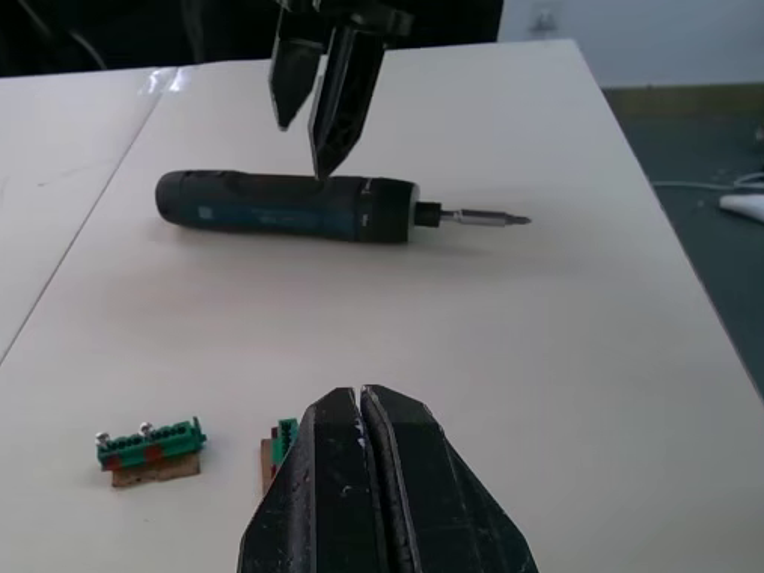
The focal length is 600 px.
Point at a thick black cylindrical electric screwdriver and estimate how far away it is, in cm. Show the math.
Location: (338, 207)
Endpoints: (155, 195), (530, 220)
Span in pixels = √((530 - 155)² + (220 - 195)²) = 376 px
Physical span ≈ 21.4 cm
Distance from the camera = focal length · physical span / span in pixels = 600 · 21.4 / 376 = 34.1 cm
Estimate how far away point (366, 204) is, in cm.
31.0
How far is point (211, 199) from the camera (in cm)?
33.7
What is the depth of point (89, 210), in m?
0.399
